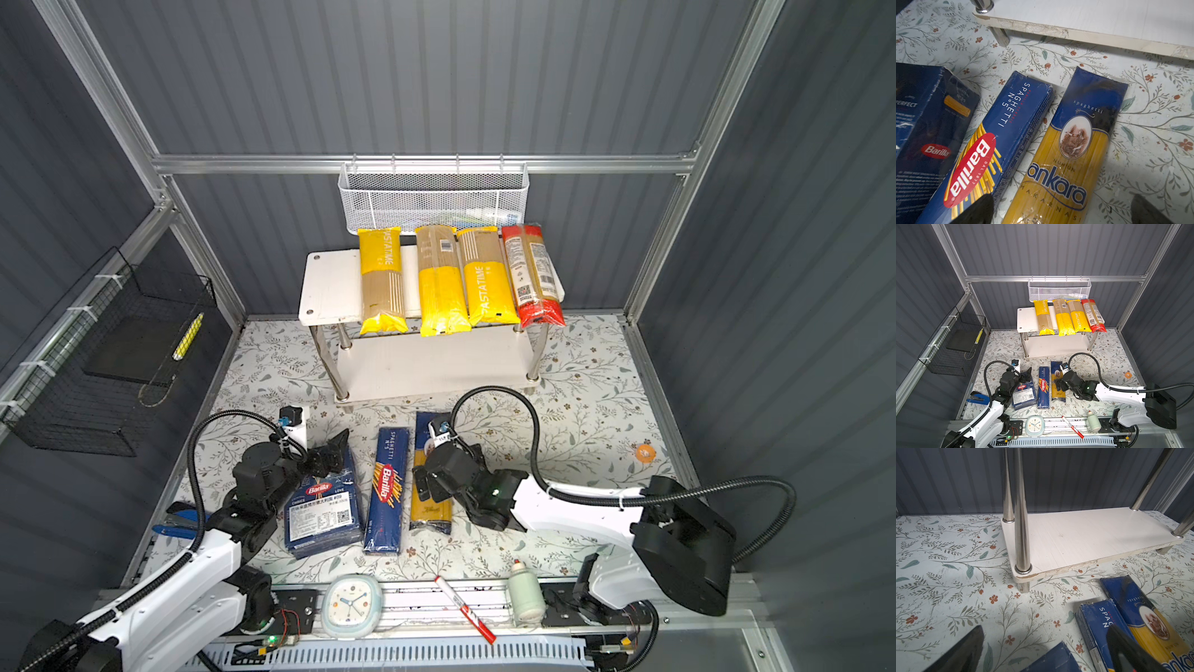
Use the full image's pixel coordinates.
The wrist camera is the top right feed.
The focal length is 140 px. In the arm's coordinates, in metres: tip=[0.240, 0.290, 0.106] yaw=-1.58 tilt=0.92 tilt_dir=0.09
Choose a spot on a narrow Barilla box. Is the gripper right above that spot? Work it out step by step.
Narrow Barilla box: at (1003, 130)
Where the gripper would land: (1068, 198)
Offset right in the picture: about -0.079 m
Offset up in the picture: about 0.073 m
Picture right, in the arm's axes = (cos(yaw), sin(yaw)) = (cos(-1.58), sin(-1.58)) = (-0.009, -1.000)
Picture up, in the arm's axes = (-sin(yaw), cos(yaw)) = (1.000, -0.009)
Move = offset right * picture right + offset up * picture up = -0.079 * (-0.009, -1.000) + 0.073 * (1.000, -0.009) = (0.074, 0.078) m
Goal = tip + move = (0.240, 0.290) + (0.074, 0.078) = (0.314, 0.368) m
Length of the move = sqrt(0.074^2 + 0.078^2) = 0.108 m
Lined up (within 0.02 m)? 0.108 >= 0.02, so no
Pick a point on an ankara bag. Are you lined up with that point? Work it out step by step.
Ankara bag: at (1075, 151)
Where the gripper would land: (1068, 198)
Offset right in the picture: about 0.010 m
Offset up in the picture: about 0.048 m
Picture right, in the arm's axes = (cos(yaw), sin(yaw)) = (cos(-1.58), sin(-1.58)) = (-0.009, -1.000)
Picture up, in the arm's axes = (-sin(yaw), cos(yaw)) = (1.000, -0.009)
Move = offset right * picture right + offset up * picture up = 0.010 * (-0.009, -1.000) + 0.048 * (1.000, -0.009) = (0.048, -0.010) m
Goal = tip + move = (0.240, 0.290) + (0.048, -0.010) = (0.288, 0.280) m
Length of the move = sqrt(0.048^2 + (-0.010)^2) = 0.049 m
Lined up (within 0.02 m)? 0.049 >= 0.02, so no
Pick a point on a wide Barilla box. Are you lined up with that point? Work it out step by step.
Wide Barilla box: at (912, 119)
Where the gripper would land: (1068, 198)
Offset right in the picture: about -0.169 m
Offset up in the picture: about 0.076 m
Picture right, in the arm's axes = (cos(yaw), sin(yaw)) = (cos(-1.58), sin(-1.58)) = (-0.009, -1.000)
Picture up, in the arm's axes = (-sin(yaw), cos(yaw)) = (1.000, -0.009)
Move = offset right * picture right + offset up * picture up = -0.169 * (-0.009, -1.000) + 0.076 * (1.000, -0.009) = (0.078, 0.168) m
Goal = tip + move = (0.240, 0.290) + (0.078, 0.168) = (0.318, 0.458) m
Length of the move = sqrt(0.078^2 + 0.168^2) = 0.185 m
Lined up (within 0.02 m)? 0.185 >= 0.02, so no
